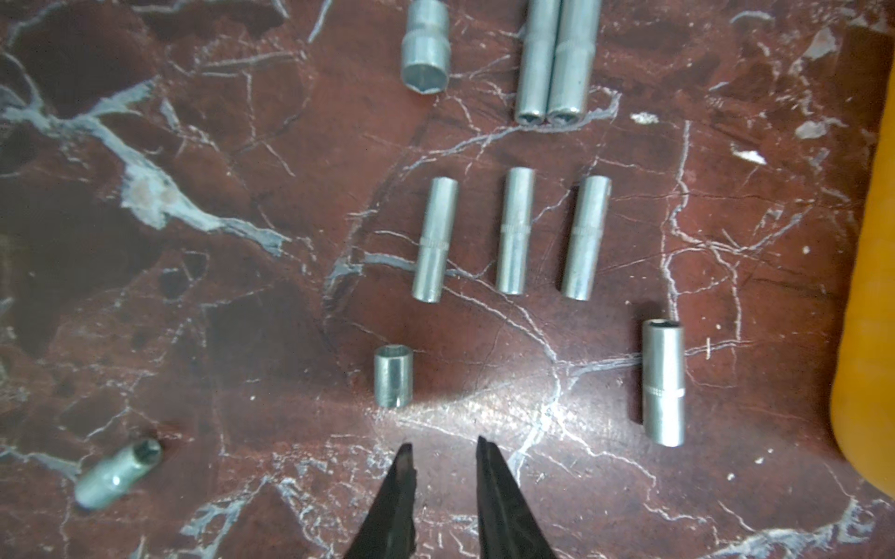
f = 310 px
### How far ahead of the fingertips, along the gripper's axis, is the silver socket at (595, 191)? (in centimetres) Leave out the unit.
6.1

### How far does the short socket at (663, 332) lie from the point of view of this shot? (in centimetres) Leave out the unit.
13.2

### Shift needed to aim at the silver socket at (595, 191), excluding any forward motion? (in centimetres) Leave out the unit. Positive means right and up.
5.8, 6.1

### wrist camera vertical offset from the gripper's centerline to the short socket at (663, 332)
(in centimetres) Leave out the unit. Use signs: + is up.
0.9

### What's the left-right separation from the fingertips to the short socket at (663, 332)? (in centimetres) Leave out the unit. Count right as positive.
9.1

